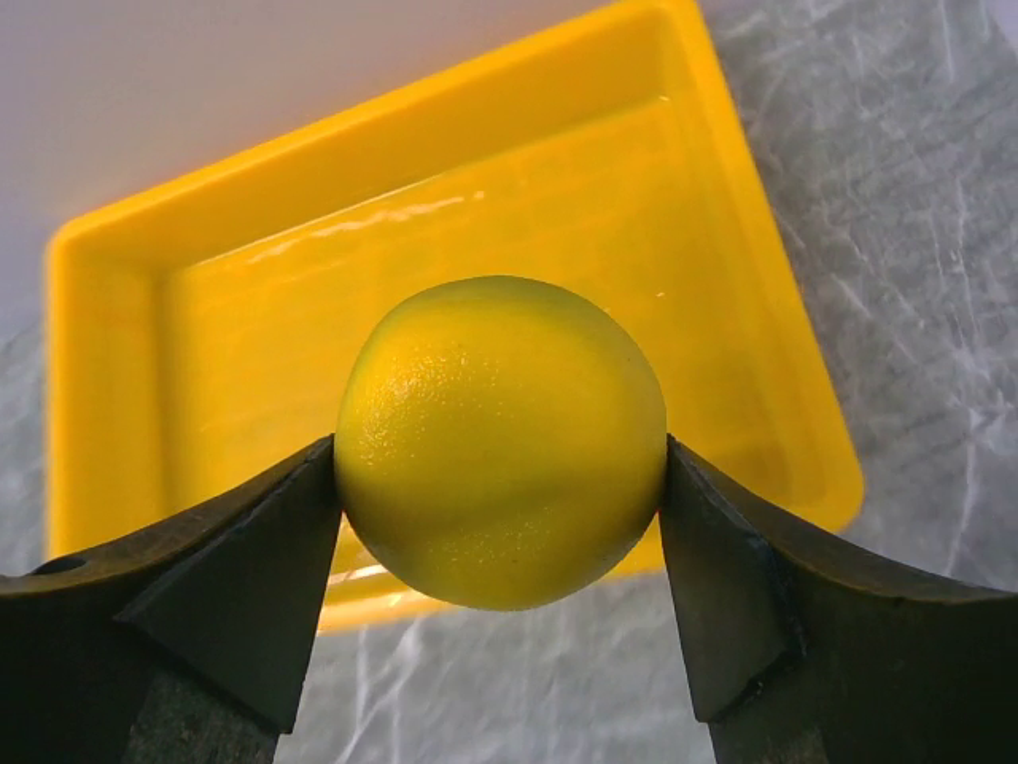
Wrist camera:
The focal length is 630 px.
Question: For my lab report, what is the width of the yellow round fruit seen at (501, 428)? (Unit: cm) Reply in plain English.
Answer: The breadth of the yellow round fruit seen at (501, 428) is about 6.9 cm.

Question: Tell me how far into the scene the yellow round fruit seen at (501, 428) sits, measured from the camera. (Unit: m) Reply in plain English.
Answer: In this image, the depth of the yellow round fruit seen at (501, 428) is roughly 0.120 m.

